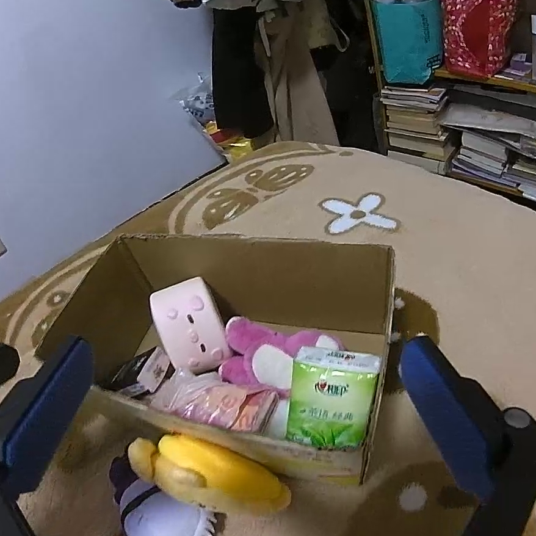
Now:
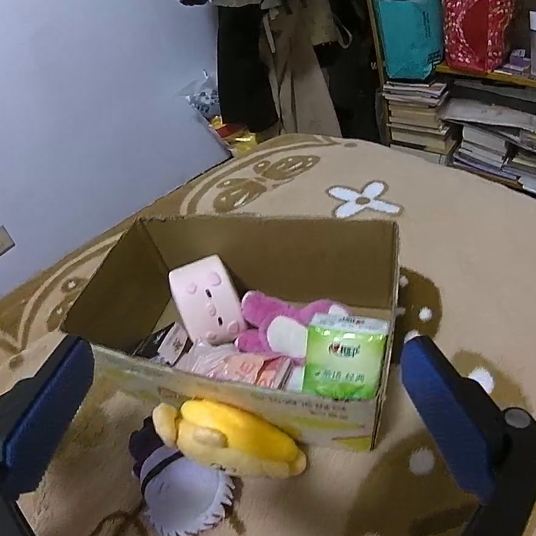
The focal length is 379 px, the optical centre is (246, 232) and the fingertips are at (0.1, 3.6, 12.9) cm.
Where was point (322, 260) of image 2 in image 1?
[311, 283]
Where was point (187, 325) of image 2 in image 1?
[168, 351]
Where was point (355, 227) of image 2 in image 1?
[347, 251]
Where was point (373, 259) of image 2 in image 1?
[366, 285]
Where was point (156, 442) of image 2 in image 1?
[134, 475]
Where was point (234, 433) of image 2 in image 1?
[213, 474]
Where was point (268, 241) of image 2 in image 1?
[255, 263]
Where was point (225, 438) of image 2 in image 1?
[203, 479]
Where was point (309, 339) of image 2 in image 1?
[294, 375]
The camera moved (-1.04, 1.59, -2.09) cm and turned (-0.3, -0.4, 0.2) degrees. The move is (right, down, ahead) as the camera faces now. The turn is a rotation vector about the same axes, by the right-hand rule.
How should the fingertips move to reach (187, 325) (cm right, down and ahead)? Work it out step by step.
Match in image 1: (168, 351)
Lens distortion: too large to triangulate
Depth by eye ≈ 31.6 cm
Right of the camera ≈ -5.1 cm
Down from the camera ≈ 8.0 cm
From the fingertips = (right, down, depth) - fingertips = (-5.1, 8.0, 31.6) - (0.1, 3.6, 12.9) = (-5.2, 4.4, 18.7) cm
Between the fingers? no
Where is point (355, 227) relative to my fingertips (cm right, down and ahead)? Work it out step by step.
Match in image 1: (347, 251)
Lens distortion: small
Without the rotation = (347, 251) rotated by (0.3, 0.4, -0.2) degrees = (350, 249)
Parallax in y = 249 - 227 = 22 px
Pixels from centre = 249 - 232 = 17 px
Depth = (focal length * move down - pixels from centre * move ahead) / parallax = (379 * 1.59 - 17 * (-2.09)) / 22 = (602.61 - (-35.53)) / 22 = 638.14 / 22 = 29.0 cm
Right of the camera ≈ 8.6 cm
Down from the camera ≈ -0.4 cm
From the fingertips = (right, down, depth) - fingertips = (8.6, -0.4, 29.0) - (0.1, 3.6, 12.9) = (8.5, -4.0, 16.1) cm
Between the fingers? no
